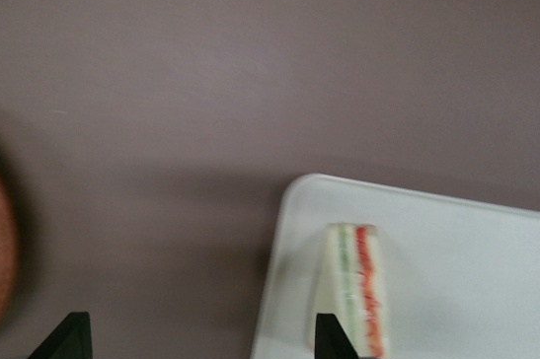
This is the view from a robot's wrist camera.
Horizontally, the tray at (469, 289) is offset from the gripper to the right.
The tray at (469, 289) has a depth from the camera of 16.3 inches.
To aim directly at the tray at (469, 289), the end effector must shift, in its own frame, down.
